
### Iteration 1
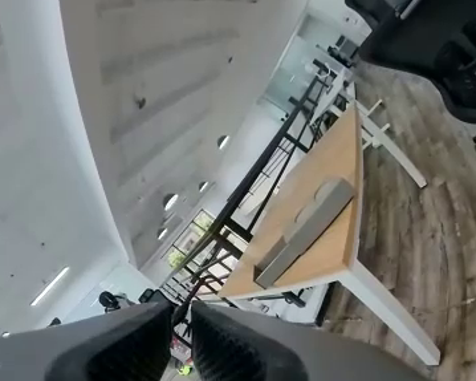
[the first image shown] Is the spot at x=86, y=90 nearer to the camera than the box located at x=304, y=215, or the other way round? the box located at x=304, y=215
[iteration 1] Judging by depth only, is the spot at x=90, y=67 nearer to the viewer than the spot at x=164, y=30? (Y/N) Y

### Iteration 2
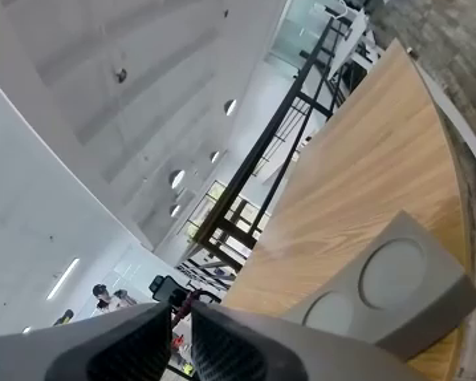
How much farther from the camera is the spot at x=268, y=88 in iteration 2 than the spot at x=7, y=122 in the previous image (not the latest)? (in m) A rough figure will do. 5.0m
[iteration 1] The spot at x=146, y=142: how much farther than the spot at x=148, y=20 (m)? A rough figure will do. approx. 2.3m
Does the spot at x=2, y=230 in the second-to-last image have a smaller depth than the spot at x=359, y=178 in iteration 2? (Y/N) N
